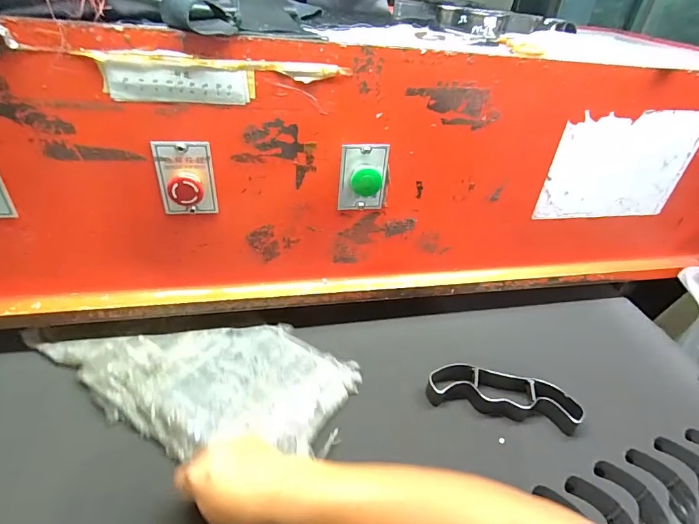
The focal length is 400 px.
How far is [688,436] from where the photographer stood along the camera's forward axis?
535 mm

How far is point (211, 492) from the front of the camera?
352mm

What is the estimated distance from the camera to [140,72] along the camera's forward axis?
40.2cm

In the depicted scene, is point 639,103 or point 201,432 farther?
point 639,103

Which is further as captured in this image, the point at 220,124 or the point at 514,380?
the point at 514,380

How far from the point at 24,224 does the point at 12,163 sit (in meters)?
0.078

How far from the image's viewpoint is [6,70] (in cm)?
38.8

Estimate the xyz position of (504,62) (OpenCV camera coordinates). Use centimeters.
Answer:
(18.2, -23.2, 46.0)

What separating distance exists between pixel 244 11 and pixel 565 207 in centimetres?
51.9

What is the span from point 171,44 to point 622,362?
72.1 centimetres

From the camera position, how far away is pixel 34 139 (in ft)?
1.396

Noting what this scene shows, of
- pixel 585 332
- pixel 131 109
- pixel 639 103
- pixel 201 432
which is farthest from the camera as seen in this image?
pixel 585 332

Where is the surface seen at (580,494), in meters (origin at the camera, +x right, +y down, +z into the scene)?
(0.279, 0.279, 0.480)

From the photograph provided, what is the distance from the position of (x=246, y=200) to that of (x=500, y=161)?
34.3 cm

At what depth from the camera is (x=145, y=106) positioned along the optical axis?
0.420 m

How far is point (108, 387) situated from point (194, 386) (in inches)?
4.02

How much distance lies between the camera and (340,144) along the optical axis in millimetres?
486

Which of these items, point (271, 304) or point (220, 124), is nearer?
point (220, 124)

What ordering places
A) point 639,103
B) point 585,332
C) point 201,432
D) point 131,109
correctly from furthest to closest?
point 585,332 → point 639,103 → point 201,432 → point 131,109

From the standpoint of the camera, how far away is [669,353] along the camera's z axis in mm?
616

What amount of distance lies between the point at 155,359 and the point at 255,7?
45.9 cm

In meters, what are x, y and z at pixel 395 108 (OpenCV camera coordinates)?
(0.055, -0.181, 0.472)

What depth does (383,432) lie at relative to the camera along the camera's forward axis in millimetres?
502
